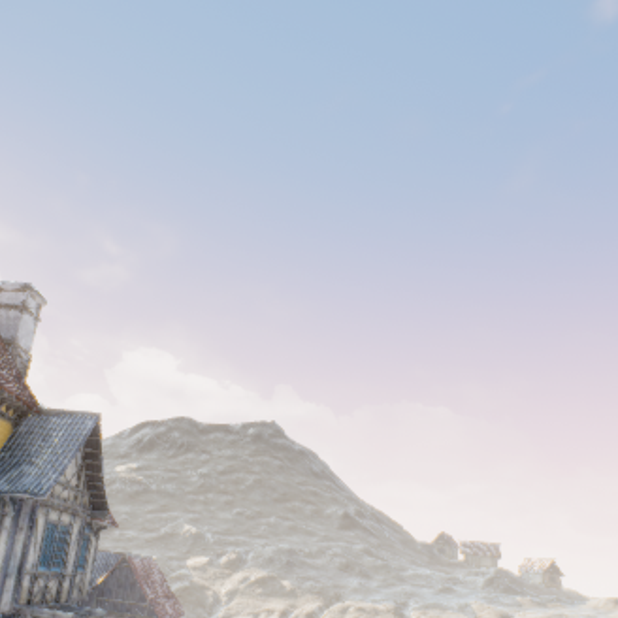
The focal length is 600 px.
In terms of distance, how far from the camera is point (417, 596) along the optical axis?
79103 millimetres

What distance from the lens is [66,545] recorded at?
17358 mm

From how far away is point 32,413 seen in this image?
18033 mm

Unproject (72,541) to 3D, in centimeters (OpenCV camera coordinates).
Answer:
(-767, 760, 1784)

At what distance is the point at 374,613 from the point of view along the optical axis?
65654 millimetres

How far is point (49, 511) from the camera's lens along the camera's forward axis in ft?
53.3

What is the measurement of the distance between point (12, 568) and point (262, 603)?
60.7 meters

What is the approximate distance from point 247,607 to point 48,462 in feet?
192

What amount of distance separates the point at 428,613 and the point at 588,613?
67.1 ft

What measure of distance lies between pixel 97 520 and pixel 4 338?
7905 millimetres

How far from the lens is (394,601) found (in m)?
73.8

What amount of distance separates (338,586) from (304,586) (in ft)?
16.9

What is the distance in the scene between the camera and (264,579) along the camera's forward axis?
74385mm

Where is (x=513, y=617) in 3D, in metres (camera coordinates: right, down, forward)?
(23.07, 36.11, 70.80)

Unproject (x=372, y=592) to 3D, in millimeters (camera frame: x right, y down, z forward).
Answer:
(7844, 37363, 77120)

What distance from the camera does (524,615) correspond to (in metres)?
69.8

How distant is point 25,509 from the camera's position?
1517 centimetres
